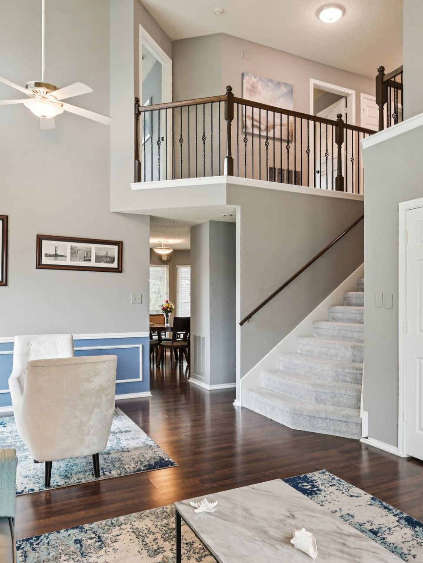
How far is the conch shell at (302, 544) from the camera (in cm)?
162.0
